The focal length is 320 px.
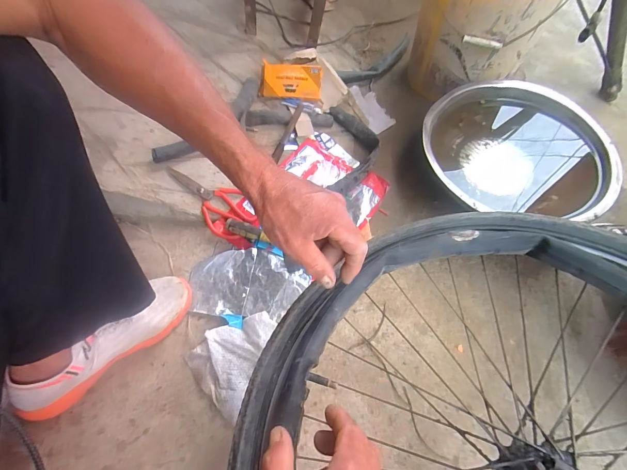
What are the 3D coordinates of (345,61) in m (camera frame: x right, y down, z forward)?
(0.094, -0.507, 0.933)

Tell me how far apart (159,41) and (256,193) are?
6.08 inches

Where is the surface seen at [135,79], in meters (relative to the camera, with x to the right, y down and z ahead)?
(-0.156, -0.137, 0.281)

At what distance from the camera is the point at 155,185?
62.6cm

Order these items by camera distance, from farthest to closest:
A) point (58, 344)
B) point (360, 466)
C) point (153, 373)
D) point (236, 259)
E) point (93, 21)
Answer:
point (236, 259) > point (153, 373) > point (58, 344) > point (93, 21) > point (360, 466)

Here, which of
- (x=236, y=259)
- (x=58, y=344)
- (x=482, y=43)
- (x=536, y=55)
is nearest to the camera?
(x=58, y=344)

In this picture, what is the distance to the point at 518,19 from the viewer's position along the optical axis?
65.9cm

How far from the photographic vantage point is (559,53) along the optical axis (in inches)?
40.25

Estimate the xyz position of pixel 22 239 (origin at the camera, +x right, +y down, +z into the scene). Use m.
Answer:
(-0.255, 0.004, 0.280)

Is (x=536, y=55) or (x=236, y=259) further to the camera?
(x=536, y=55)

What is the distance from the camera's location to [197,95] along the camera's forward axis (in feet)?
0.937

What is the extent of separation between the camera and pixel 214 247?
621 millimetres

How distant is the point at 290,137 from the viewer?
738 millimetres

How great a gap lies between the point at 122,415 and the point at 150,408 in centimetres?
4.0

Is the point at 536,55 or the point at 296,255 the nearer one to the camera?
the point at 296,255

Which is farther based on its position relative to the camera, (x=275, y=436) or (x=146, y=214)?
(x=146, y=214)

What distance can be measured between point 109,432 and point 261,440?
30.6 centimetres

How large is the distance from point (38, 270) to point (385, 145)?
71.1 cm

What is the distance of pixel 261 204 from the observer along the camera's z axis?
0.982 feet

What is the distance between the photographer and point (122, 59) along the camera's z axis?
0.890 ft

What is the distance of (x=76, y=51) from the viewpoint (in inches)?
10.86

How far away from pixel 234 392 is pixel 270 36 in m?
0.909

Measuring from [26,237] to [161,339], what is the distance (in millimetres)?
306
